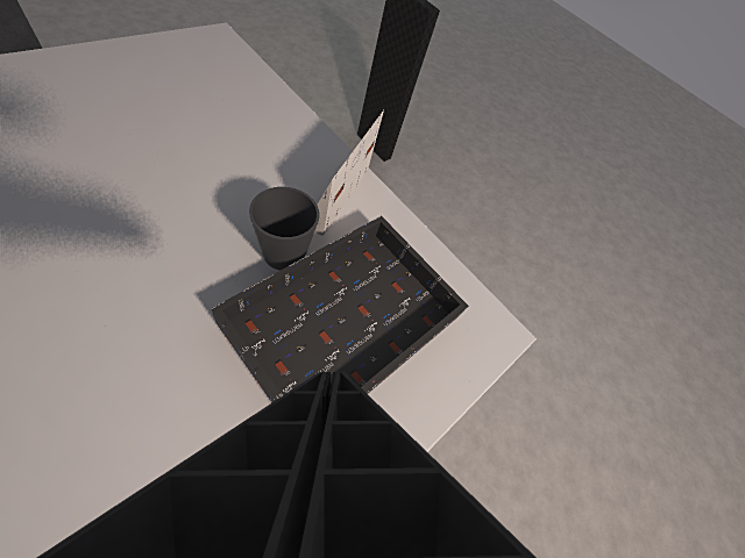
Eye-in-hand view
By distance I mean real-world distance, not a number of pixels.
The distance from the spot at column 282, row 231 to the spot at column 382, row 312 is 15.9cm.
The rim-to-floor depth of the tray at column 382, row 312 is 3.0cm.
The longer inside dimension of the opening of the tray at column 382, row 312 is 21.7cm.
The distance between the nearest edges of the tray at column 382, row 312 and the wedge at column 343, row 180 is 3.3cm.
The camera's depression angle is 57°.
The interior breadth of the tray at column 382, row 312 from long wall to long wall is 14.3cm.
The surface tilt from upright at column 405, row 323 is 90°.
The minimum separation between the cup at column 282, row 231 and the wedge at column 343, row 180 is 1.8cm.
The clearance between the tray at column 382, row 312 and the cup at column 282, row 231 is 0.6cm.
